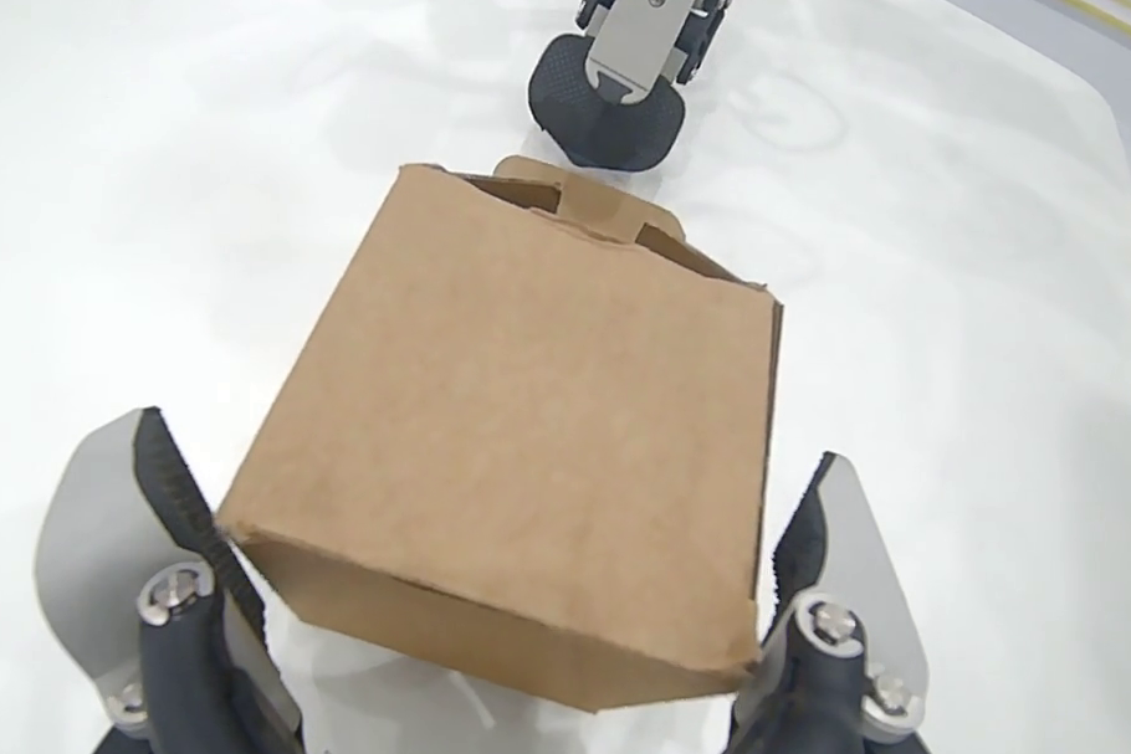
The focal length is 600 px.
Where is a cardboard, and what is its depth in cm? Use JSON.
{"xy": [506, 461], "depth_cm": 9.2}
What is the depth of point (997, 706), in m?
0.176
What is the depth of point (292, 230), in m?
0.206
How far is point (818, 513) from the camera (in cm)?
10.4
